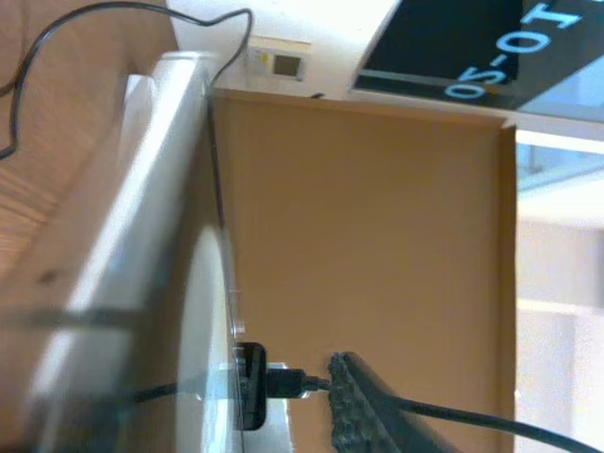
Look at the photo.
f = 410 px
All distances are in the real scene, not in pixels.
how far is it pixel <237, 206> to pixel <383, 120>
Reply in plain English. Answer: approx 16.1 inches
how far is it pixel <316, 291> to pixel <97, 34>
Reply in plain English. Answer: approx 25.3 inches
how far is it pixel <261, 357> to pixel <25, 199>
Reply in plain English. Answer: approx 9.5 inches
Tell me how far into the scene pixel <261, 357> sits, measured from the camera. Reply in plain English. Answer: The camera is 8.7 inches from pixel <261, 357>.
How far away from the viewer does pixel <316, 291> sit? Reply in plain English. Answer: About 35.3 inches.
